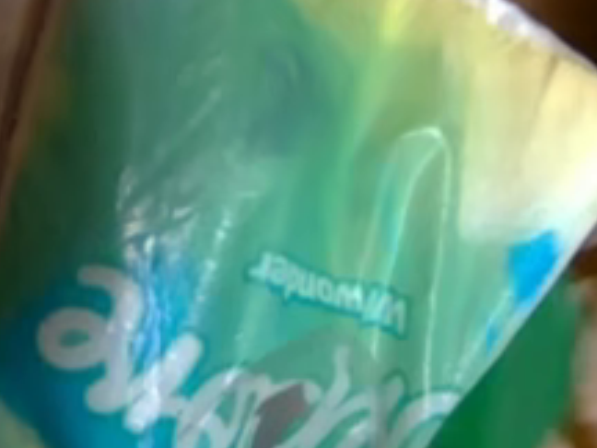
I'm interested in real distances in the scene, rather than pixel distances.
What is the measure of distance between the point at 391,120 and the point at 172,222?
1.9 centimetres

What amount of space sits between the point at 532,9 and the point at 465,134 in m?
0.203

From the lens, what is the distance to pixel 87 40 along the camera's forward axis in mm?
64

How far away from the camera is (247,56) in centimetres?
6.6

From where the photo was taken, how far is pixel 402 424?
0.071 meters

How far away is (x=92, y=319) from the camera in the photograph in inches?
2.43

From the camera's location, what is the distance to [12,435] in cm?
6.2

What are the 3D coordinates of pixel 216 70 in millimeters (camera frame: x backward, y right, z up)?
(-65, -6, 11)

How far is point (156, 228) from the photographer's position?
0.063 meters

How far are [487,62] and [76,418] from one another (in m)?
0.042

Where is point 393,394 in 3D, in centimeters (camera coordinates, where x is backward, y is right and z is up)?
(-7.1, 0.7, -1.3)

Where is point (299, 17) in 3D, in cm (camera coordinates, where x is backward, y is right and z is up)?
(-6.9, 0.0, 1.5)

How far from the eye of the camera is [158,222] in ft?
0.206

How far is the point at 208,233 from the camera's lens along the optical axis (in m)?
0.064

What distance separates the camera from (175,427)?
0.207 feet
